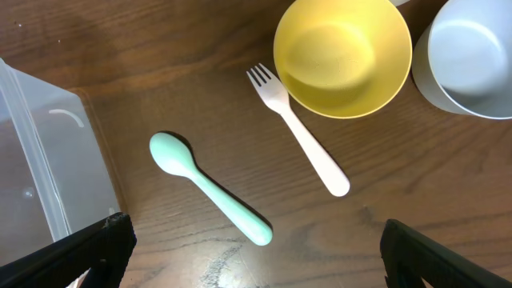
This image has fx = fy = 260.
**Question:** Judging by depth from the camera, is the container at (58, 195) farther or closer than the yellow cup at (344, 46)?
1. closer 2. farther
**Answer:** 1.

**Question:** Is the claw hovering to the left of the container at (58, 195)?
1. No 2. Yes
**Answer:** 1.

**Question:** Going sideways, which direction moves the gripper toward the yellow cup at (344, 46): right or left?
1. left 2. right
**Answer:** 2.

